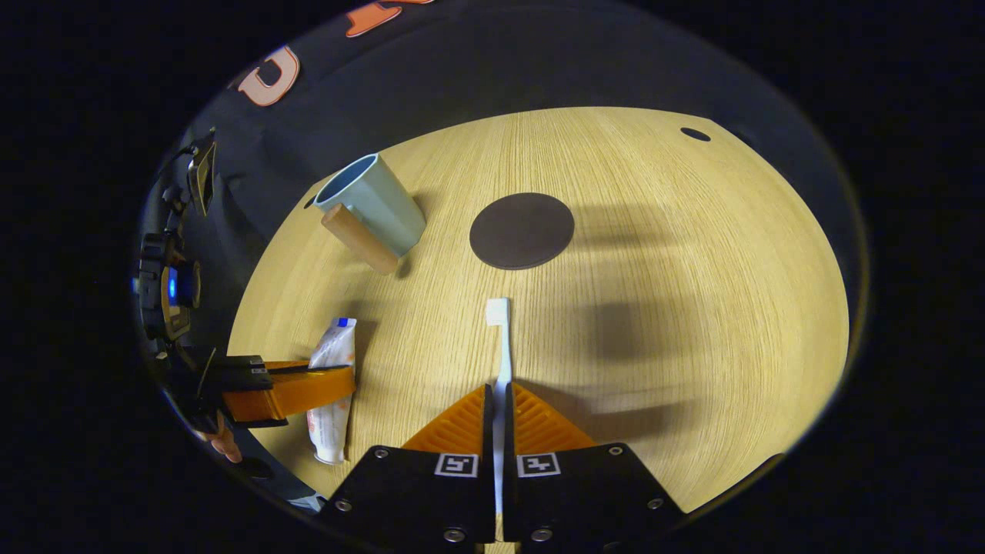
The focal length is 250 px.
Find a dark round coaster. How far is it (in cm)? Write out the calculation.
Pixel: (521, 231)
Opposite edges: (470, 231), (572, 231)
Span in pixels = 572 − 470 = 102 px
True span ≈ 8.7 cm
Distance = focal length × true span / span in pixels = 250 × 8.7 / 102 = 21.3 cm
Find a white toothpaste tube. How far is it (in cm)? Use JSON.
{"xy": [336, 345], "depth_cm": 15.1}
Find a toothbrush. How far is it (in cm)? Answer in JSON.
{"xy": [497, 305], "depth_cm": 17.0}
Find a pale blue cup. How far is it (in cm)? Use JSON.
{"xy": [364, 187], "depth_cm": 15.1}
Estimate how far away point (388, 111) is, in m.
0.355
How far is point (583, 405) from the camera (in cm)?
12.3
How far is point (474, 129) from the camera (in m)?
0.363
